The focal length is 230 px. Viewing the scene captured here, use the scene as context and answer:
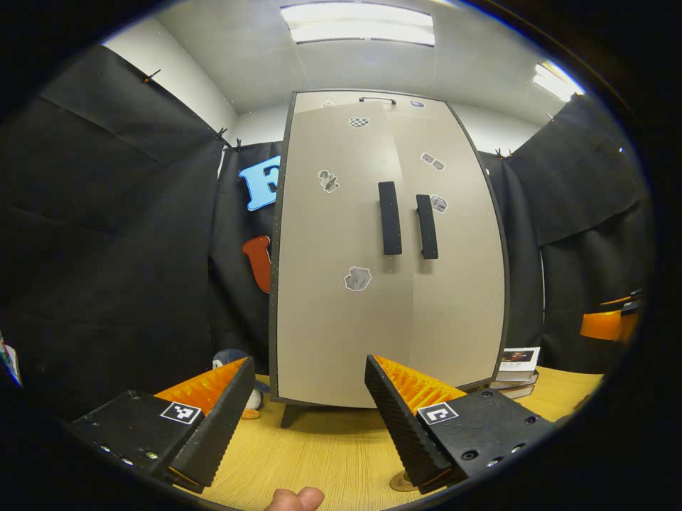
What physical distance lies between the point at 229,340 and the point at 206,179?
89.0 cm

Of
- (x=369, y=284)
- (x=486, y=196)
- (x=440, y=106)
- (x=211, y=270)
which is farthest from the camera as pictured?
(x=211, y=270)

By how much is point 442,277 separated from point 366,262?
15.9cm

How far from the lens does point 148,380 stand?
1.497 feet

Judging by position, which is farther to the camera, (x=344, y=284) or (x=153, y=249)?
(x=153, y=249)

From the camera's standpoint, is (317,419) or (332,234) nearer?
(332,234)

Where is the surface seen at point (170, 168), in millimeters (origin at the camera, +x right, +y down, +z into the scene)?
(-667, -406, 668)

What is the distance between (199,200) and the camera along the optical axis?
0.879m

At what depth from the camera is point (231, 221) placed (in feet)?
3.160

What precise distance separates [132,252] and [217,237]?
44.6 cm

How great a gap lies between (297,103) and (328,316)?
0.633 metres

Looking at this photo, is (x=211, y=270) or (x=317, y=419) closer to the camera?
(x=317, y=419)

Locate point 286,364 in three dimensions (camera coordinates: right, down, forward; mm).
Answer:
(-95, 227, 369)

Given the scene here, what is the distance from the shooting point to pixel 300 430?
0.403m

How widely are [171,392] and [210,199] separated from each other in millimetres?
1112

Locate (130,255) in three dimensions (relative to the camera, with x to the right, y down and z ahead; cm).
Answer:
(-66.8, -0.3, 50.3)

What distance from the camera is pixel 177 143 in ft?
2.212

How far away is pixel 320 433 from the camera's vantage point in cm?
39.3

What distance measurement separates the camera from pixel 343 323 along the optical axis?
362 millimetres

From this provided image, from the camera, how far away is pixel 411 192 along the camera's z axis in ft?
1.424

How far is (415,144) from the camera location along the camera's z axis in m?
0.461

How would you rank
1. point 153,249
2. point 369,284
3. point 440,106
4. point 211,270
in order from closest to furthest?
point 369,284
point 440,106
point 153,249
point 211,270

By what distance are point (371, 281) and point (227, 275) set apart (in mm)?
782
